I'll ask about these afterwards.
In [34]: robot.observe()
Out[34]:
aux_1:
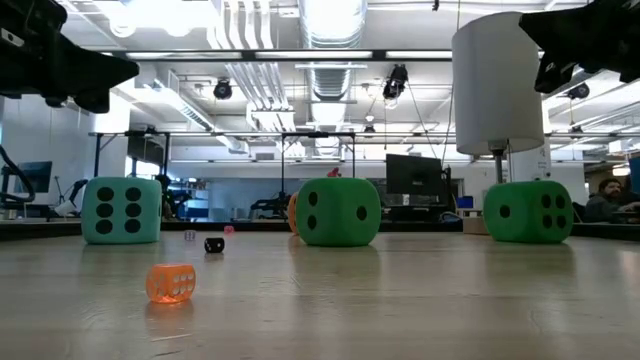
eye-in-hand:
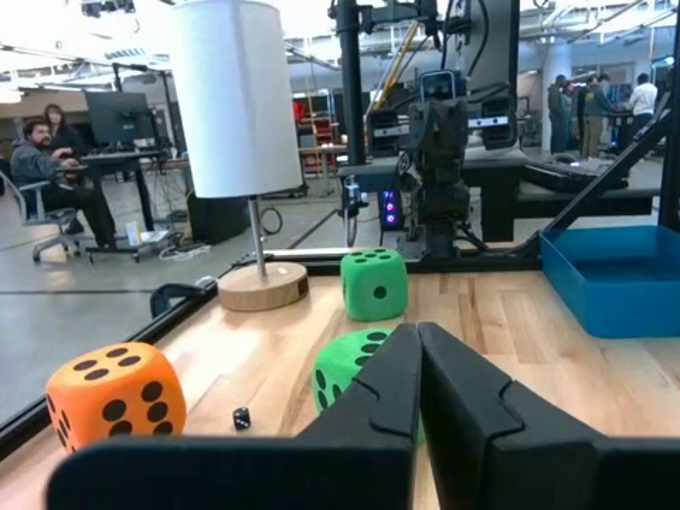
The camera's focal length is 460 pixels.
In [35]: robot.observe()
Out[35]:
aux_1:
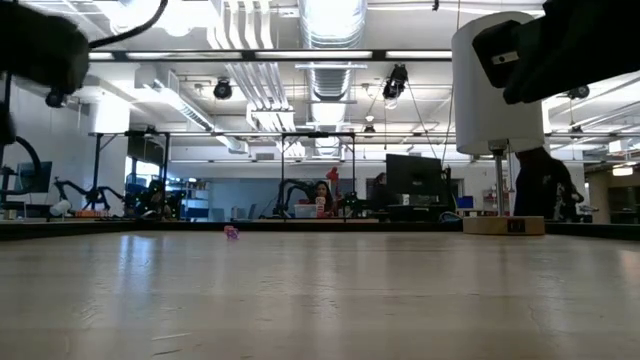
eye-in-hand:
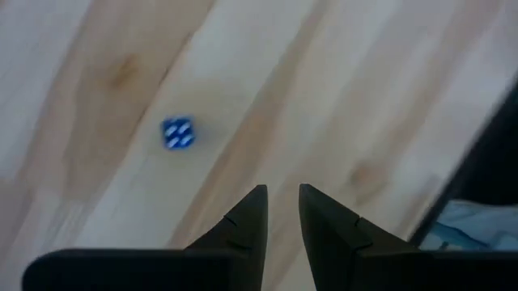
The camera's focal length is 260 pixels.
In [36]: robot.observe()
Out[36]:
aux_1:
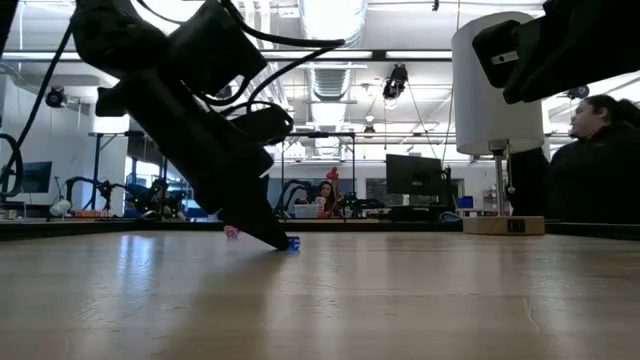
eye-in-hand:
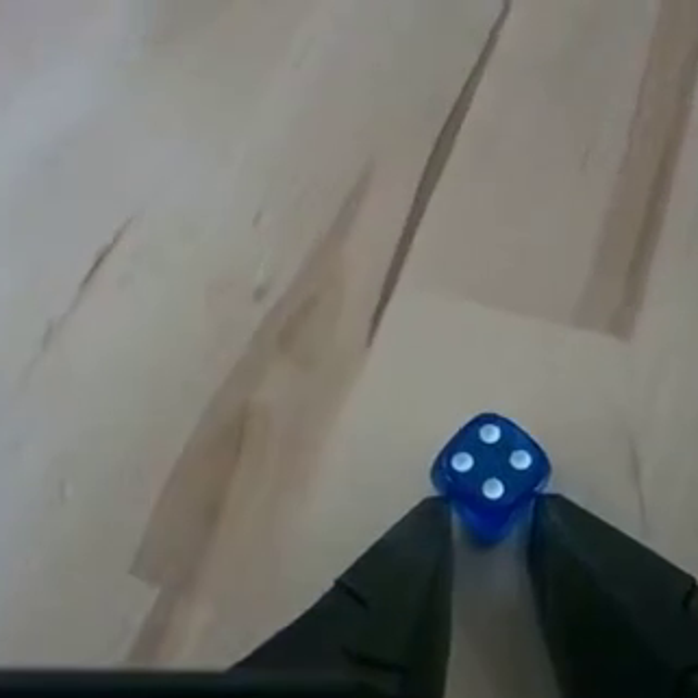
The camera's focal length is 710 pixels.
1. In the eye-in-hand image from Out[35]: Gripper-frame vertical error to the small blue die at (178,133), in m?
Up: 0.016m
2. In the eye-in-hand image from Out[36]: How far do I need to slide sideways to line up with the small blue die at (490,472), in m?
Left: 0.002m
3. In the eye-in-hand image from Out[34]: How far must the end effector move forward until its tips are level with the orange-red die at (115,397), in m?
Roughly 0.191m
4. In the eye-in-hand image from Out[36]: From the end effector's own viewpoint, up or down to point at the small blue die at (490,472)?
Up
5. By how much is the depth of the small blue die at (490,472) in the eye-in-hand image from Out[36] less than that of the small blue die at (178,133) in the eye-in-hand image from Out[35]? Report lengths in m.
0.036m
